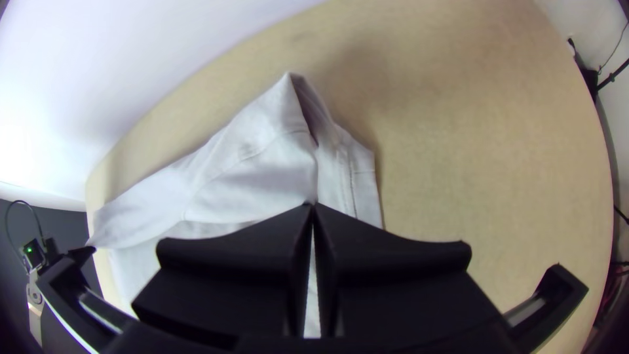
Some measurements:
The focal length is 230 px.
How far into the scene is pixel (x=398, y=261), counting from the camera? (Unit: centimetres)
Approximately 3.6 centimetres.

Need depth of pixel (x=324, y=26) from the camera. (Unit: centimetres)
The camera is 21.5 centimetres from pixel (x=324, y=26).

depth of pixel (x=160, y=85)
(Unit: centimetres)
Roughly 30.1 centimetres from the viewpoint.

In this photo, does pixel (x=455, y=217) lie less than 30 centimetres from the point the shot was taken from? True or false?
true

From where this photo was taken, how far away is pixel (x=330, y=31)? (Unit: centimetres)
Looks like 21.1 centimetres.

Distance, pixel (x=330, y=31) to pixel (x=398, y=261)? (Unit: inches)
My estimate is 8.9 inches.

